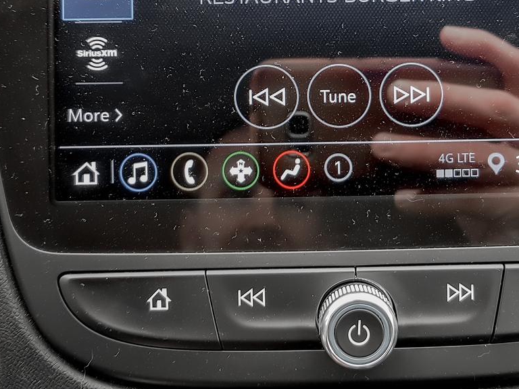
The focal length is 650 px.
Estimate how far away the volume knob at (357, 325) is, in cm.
18.8
